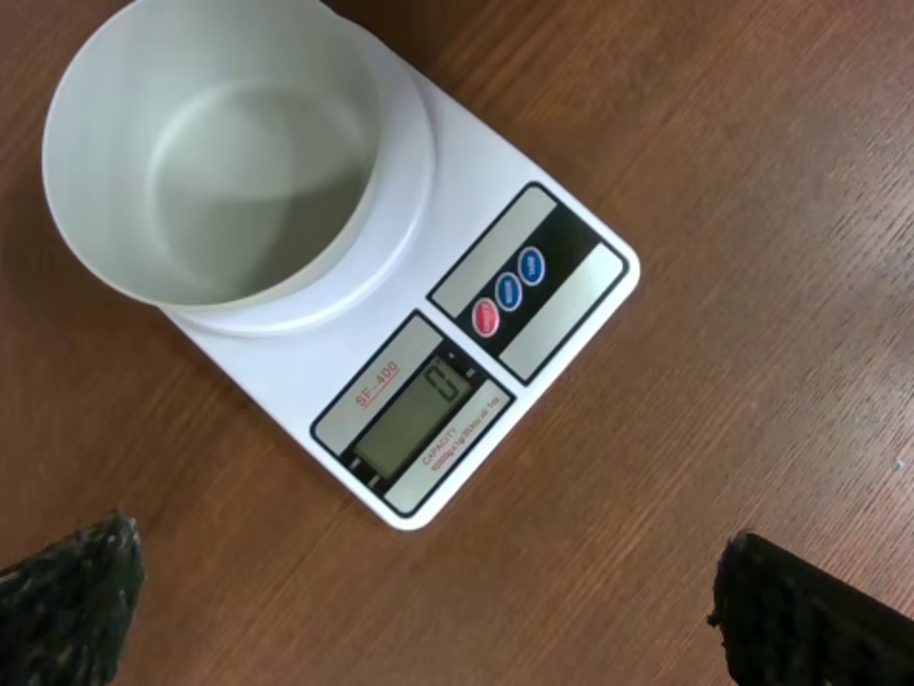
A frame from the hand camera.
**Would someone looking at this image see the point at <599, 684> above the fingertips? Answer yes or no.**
no

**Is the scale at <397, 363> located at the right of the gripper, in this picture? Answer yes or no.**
no

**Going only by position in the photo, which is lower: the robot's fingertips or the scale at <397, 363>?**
the robot's fingertips

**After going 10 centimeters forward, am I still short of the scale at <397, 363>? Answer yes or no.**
yes

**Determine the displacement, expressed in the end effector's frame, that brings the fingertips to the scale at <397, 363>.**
left 1.7 centimeters, down 4.7 centimeters, forward 15.5 centimeters

